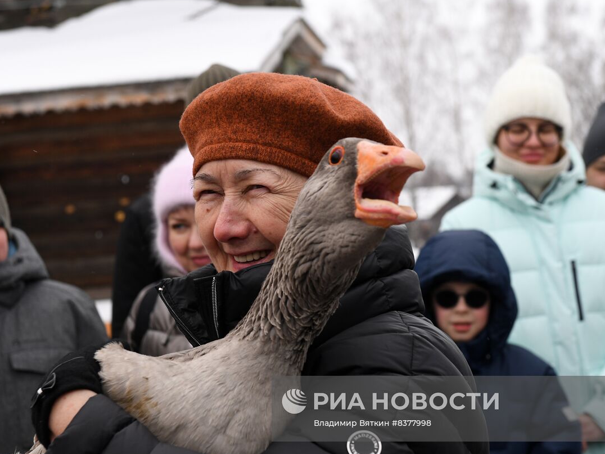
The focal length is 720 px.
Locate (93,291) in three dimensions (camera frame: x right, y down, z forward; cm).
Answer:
(-294, 91, 1002)

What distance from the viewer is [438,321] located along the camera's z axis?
3.44 metres

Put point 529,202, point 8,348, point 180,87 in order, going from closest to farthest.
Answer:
point 8,348 → point 529,202 → point 180,87

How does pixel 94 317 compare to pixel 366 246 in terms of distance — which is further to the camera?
pixel 94 317

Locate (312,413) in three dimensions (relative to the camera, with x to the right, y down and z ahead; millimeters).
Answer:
(22, 397, 1532)

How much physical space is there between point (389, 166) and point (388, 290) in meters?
0.41

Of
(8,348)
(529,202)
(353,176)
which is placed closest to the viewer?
(353,176)

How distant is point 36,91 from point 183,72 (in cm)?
190

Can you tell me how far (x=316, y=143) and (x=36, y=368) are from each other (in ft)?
6.57

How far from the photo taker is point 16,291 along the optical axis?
329 cm

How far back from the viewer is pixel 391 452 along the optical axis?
57.9 inches

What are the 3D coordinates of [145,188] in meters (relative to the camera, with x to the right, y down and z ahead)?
(-2.18, -0.53, 9.93)

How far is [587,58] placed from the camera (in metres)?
28.6

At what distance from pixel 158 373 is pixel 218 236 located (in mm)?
368

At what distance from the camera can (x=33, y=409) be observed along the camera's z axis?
158cm

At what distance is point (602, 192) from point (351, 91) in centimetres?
1028

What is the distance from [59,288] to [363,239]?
7.89 ft

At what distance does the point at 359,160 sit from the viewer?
147 centimetres

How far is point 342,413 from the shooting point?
1511 mm

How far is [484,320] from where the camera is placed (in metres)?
3.38

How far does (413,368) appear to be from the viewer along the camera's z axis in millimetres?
1570

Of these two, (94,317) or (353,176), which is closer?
(353,176)

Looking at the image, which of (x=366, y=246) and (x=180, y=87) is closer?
(x=366, y=246)
